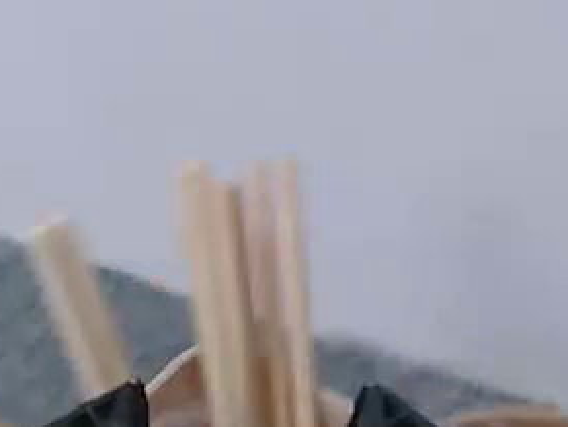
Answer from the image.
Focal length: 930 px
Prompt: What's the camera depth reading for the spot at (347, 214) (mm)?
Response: 448 mm

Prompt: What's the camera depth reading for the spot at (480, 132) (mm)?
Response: 392 mm

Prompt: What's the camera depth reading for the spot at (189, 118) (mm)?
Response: 446 mm

